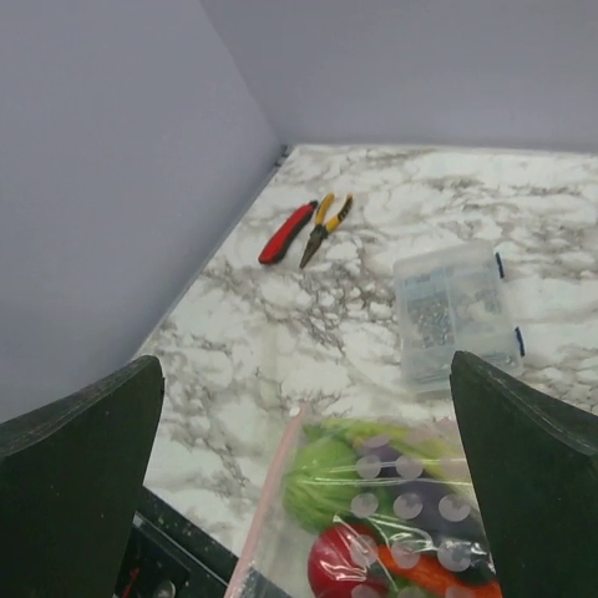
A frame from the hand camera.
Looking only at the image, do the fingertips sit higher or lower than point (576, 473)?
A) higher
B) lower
A
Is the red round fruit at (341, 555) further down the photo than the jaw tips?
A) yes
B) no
A
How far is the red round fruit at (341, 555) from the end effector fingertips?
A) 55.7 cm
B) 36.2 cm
B
